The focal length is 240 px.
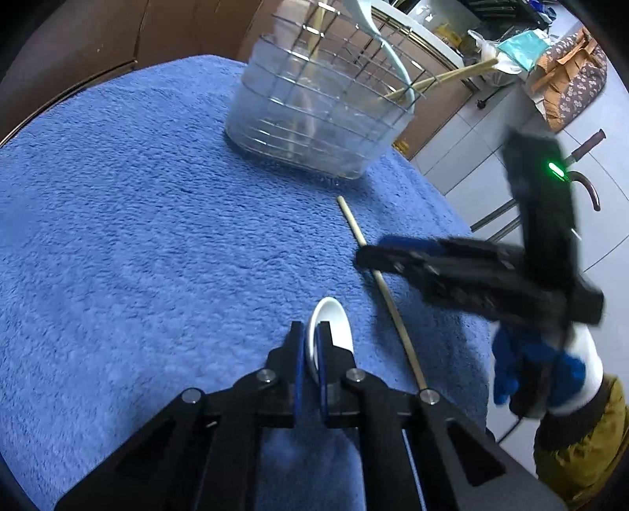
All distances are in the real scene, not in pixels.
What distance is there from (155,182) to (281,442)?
172 mm

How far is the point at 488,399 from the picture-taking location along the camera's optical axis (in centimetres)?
19.0

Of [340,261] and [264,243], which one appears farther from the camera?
[340,261]

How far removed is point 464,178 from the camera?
2.626 ft

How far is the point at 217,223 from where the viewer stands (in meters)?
0.140

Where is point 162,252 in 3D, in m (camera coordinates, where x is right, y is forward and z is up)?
(-0.081, 0.115, 0.007)

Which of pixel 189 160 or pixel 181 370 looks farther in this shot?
pixel 189 160

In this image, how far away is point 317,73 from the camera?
0.128 meters

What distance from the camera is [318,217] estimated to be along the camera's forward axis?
0.606ft

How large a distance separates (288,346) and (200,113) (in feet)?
0.724

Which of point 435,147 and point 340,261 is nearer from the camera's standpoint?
point 340,261

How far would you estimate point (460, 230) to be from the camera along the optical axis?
337 mm

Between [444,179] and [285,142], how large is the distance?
0.912 m

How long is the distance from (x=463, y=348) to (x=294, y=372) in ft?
0.673

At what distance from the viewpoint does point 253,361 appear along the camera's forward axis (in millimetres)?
112

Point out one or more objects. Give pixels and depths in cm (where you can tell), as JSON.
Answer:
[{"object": "clear utensil holder", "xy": [315, 114]}, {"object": "white ceramic spoon", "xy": [332, 324]}, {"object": "chopstick", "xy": [354, 224], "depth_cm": 19.6}, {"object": "blue towel", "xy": [138, 236], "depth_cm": 11.0}]

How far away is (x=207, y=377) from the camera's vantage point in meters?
0.098

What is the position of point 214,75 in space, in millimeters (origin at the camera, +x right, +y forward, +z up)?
(-130, 231, 254)
